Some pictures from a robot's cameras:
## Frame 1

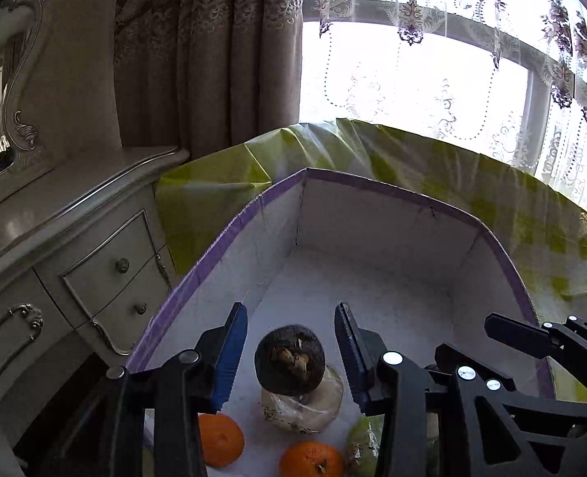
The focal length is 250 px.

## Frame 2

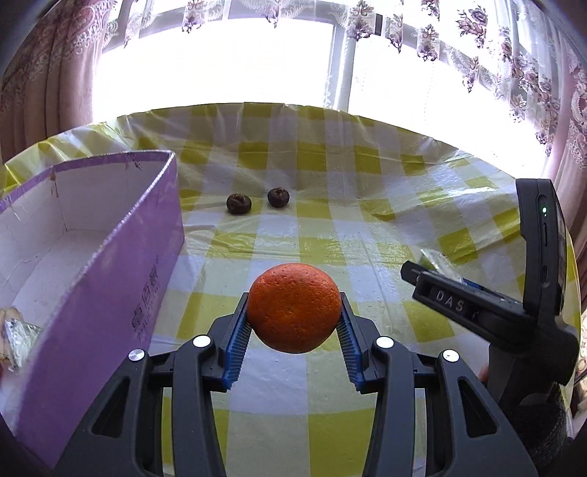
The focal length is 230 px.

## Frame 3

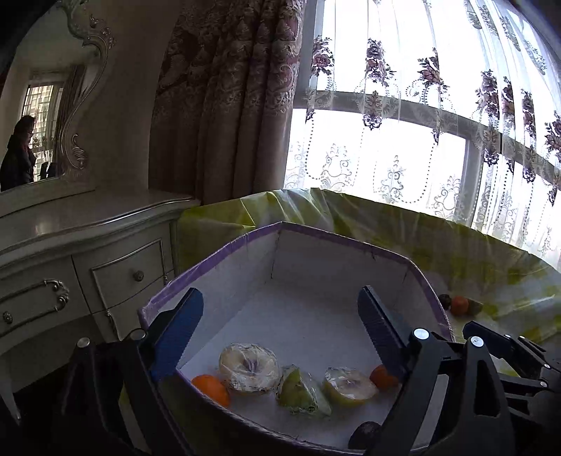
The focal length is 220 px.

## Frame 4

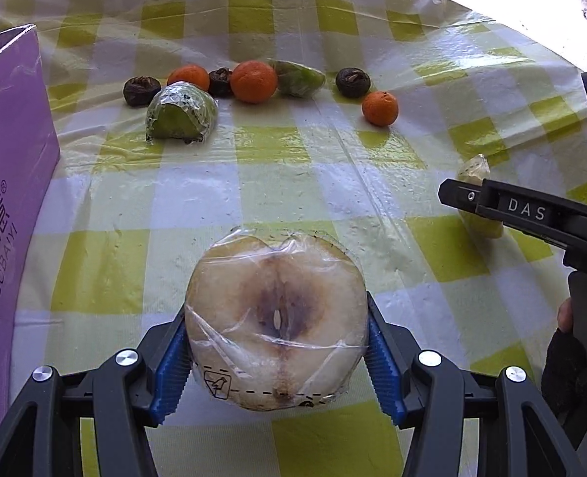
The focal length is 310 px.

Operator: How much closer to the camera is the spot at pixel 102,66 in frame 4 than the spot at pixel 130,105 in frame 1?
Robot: 30.2 cm
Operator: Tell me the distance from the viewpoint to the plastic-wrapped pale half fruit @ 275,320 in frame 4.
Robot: Around 9.4 cm
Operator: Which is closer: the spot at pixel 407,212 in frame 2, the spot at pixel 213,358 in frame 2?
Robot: The spot at pixel 213,358 in frame 2
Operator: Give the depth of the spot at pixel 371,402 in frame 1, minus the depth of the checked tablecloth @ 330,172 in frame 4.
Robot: -16.7 cm
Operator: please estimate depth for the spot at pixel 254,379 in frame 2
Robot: Around 15.1 cm
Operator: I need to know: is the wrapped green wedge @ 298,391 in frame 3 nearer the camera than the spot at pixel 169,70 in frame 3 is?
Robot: Yep
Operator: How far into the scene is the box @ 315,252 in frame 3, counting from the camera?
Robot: Around 38.1 cm
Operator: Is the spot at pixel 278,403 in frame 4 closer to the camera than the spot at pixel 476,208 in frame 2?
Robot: Yep
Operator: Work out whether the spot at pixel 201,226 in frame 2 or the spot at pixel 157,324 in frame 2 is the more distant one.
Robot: The spot at pixel 201,226 in frame 2
